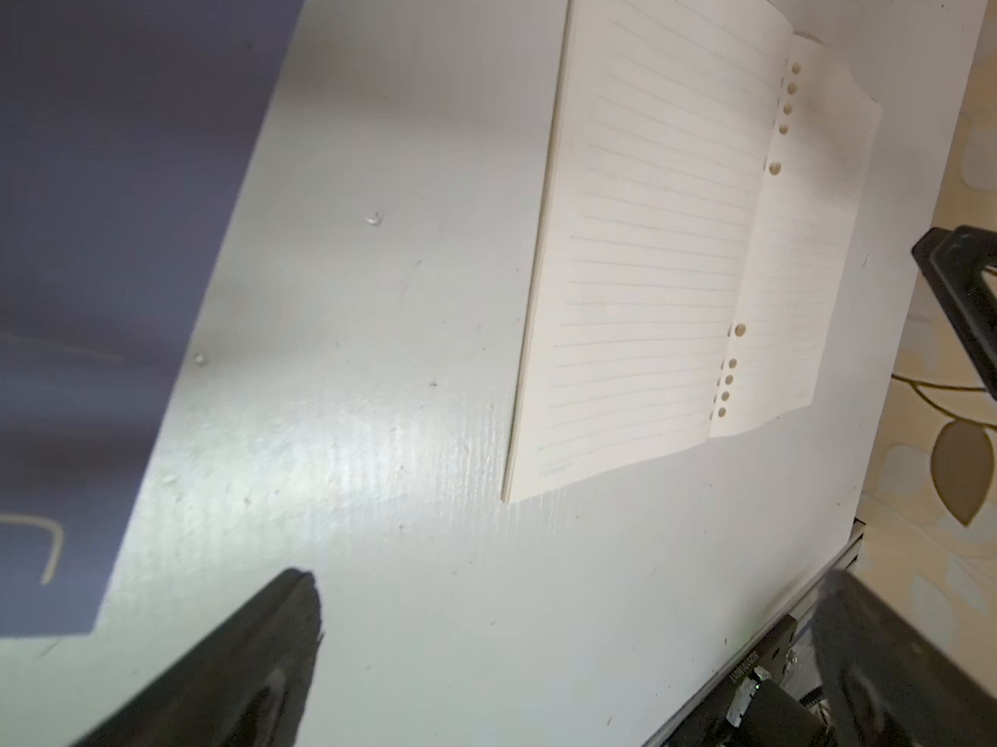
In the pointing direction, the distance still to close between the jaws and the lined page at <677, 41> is 0.168 metres.
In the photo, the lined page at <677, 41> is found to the right of the gripper.
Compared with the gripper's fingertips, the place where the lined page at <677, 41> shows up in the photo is higher.
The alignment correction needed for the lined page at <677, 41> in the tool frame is 0.045 metres to the right and 0.086 metres up.
